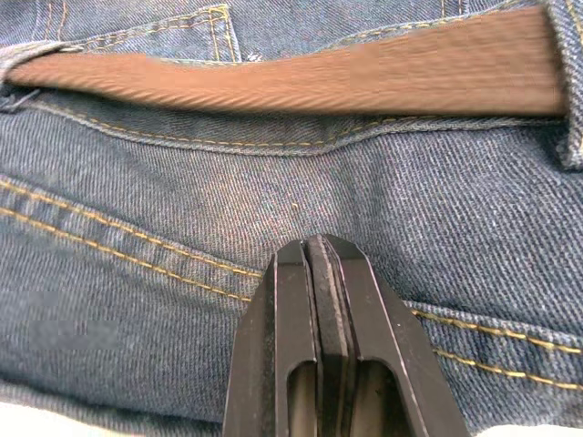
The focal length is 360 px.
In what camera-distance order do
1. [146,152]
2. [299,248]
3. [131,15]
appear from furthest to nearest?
[131,15], [146,152], [299,248]

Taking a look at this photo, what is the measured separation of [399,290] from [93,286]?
0.081 m

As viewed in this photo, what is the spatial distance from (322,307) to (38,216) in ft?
0.276

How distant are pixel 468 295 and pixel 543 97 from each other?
51 millimetres

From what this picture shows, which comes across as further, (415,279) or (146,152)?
(146,152)

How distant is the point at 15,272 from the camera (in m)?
0.096

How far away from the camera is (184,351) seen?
0.303 ft

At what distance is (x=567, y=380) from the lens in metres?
0.067

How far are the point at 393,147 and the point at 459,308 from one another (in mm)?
44

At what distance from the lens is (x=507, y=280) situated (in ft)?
0.251

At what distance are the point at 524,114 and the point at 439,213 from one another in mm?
33

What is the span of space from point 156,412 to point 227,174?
0.070m

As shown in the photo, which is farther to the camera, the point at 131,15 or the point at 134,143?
the point at 131,15

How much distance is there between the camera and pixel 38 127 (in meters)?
0.111

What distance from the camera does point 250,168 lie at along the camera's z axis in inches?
4.48

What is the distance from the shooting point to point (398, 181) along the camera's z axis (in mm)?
93

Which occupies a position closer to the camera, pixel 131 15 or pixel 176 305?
pixel 176 305

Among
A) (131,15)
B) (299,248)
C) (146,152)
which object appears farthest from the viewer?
(131,15)

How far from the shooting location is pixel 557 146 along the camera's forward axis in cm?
8.3

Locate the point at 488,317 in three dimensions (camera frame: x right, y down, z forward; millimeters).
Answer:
(42, 22, 75)

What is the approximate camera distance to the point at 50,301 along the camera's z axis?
0.311ft

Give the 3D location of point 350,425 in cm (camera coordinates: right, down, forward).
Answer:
(1.1, 3.8, 6.3)

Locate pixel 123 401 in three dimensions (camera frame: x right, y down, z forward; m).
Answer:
(-0.043, 0.048, 0.091)
